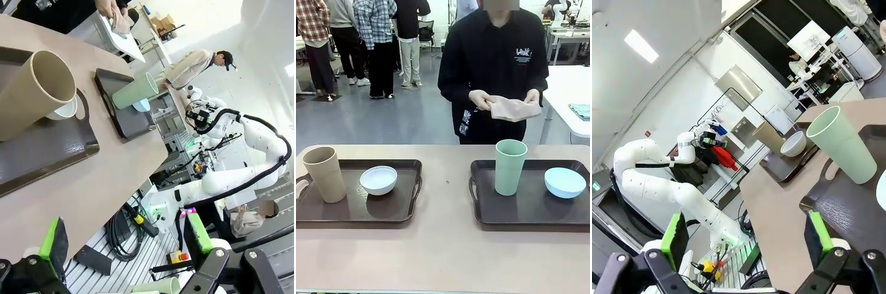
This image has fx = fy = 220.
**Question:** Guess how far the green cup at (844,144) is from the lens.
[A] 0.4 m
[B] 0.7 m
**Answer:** A

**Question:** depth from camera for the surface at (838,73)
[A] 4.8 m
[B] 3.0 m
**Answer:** B

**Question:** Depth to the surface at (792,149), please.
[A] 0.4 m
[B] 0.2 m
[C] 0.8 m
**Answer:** C

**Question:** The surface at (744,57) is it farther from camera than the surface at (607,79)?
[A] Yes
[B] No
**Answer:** A

